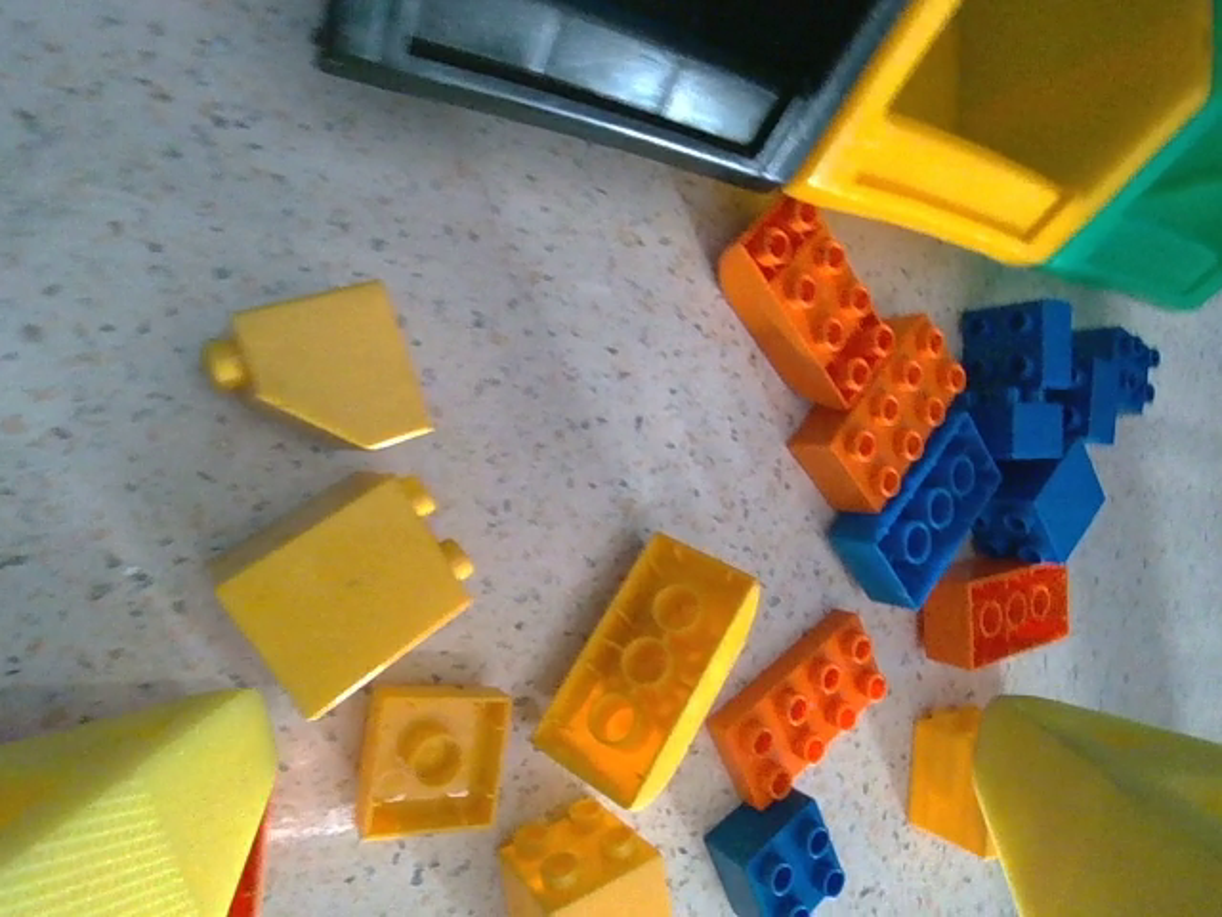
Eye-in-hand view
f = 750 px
**So which is further, the black container @ (715, 86) or the yellow lego @ (350, 581)?**
The black container

**Could you tell me whether the yellow lego @ (350, 581) would fit into a gap 1 in wide? True or false?**
False

